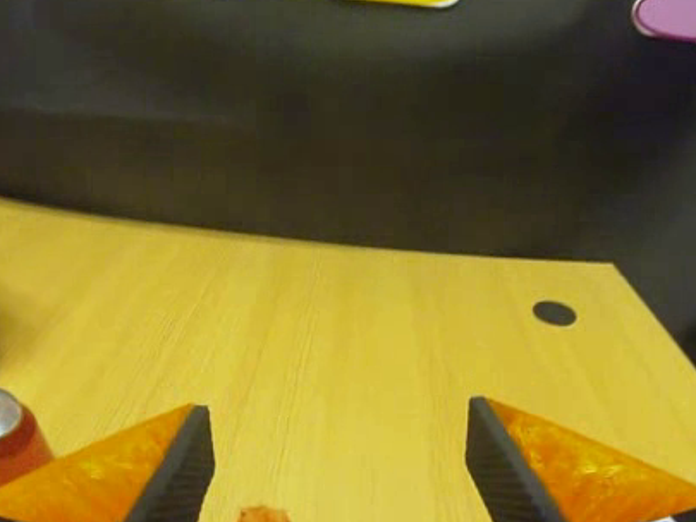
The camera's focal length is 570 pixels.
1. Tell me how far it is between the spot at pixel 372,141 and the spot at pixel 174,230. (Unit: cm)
29.8 centimeters
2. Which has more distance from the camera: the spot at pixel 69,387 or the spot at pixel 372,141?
the spot at pixel 372,141
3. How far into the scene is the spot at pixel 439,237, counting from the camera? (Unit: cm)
71.9 centimeters
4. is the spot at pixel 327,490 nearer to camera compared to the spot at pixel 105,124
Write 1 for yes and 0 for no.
1
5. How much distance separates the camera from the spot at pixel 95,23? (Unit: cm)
55.3 centimeters
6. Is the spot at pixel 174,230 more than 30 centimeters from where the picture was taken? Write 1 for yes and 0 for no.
1
